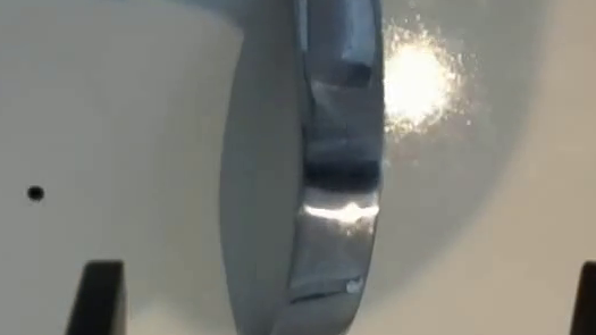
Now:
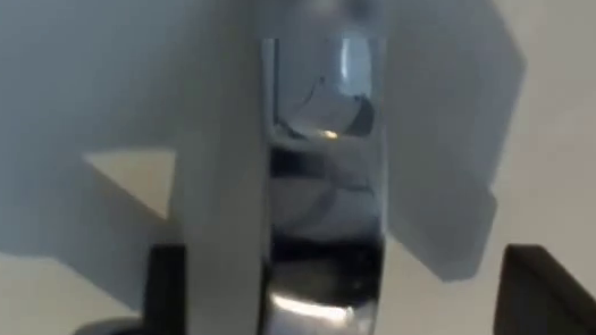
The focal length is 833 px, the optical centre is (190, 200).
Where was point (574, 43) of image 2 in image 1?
[521, 7]
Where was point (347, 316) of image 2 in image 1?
[362, 206]
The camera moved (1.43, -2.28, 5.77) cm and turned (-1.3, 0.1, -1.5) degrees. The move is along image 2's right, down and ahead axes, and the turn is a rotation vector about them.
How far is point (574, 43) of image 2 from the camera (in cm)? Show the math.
Match in image 1: (521, 7)
Lens distortion: small
With the camera's turn undone = (521, 7) rotated by (1.3, -0.1, 1.5) degrees = (526, -4)
Disparity in x = 526 - 574 = -48 px
Pixels from centre = 526 - 190 = 336 px
Depth = (focal length * move right - pixels from centre * move ahead) / disparity = (833 * 1.43 - 336 * 5.77) / (-48) = (1191.19 - 1938.72) / (-48) = -747.53 / (-48) = 15.6 cm
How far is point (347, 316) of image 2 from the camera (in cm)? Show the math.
Match in image 1: (362, 206)
Lens distortion: small
With the camera's turn undone = (362, 206) rotated by (1.3, -0.1, 1.5) degrees = (361, 192)
Disparity in y = 192 - 316 = -124 px
Pixels from centre = 192 - 200 = -8 px
Depth = (focal length * move down - pixels from centre * move ahead) / disparity = (833 * (-2.28) - (-8) * 5.77) / (-124) = (-1899.24 - (-46.16)) / (-124) = -1853.08 / (-124) = 14.9 cm
